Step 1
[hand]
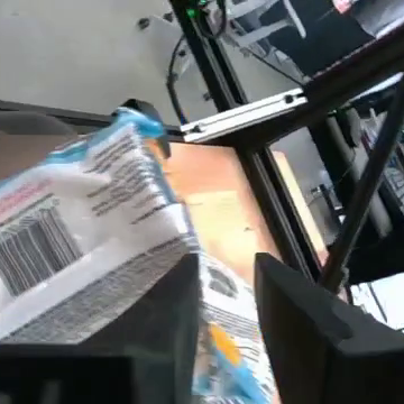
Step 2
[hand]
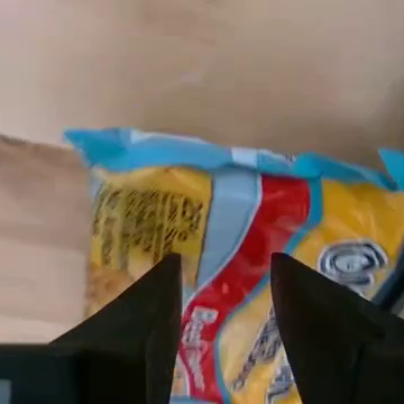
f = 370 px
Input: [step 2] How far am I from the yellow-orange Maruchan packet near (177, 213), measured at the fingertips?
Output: 22 millimetres.
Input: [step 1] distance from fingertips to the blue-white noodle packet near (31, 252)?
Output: 79 millimetres.
